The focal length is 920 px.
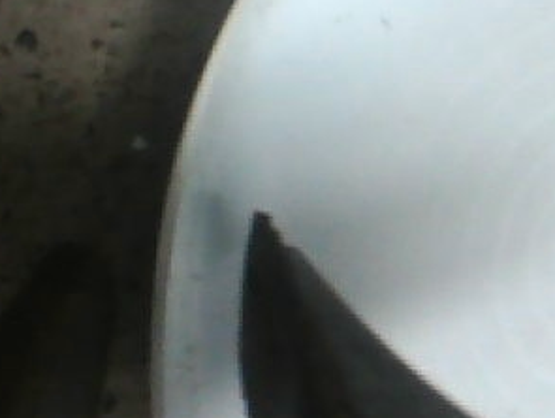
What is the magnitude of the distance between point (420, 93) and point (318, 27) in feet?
0.07

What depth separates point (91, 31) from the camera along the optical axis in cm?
12.3

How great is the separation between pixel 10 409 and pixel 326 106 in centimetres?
7.2

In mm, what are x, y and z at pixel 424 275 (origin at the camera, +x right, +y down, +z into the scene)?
(23, 10, 152)

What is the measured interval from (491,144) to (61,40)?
72 millimetres

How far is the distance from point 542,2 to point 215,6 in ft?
0.19

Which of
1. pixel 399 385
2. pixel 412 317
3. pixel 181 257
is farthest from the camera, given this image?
pixel 412 317

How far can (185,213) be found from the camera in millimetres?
125

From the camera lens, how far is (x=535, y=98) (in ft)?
0.51

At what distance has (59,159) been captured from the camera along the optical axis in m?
0.12

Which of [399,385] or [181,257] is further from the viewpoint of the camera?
[181,257]

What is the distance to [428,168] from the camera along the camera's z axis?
0.488ft

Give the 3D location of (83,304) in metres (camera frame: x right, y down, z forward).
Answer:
(-0.023, 0.011, 0.108)

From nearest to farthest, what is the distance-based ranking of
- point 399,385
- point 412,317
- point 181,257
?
point 399,385 → point 181,257 → point 412,317

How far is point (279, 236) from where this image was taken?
12.5 cm

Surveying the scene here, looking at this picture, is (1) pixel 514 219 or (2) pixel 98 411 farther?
(1) pixel 514 219

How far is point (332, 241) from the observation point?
143 millimetres

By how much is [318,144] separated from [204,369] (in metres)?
0.04

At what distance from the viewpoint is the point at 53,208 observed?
0.12 metres

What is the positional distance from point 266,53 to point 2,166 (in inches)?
1.56

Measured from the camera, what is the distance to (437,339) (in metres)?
0.16

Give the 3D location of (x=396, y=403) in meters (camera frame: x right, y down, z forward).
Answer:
(0.010, 0.017, 0.087)

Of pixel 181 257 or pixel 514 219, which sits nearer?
pixel 181 257
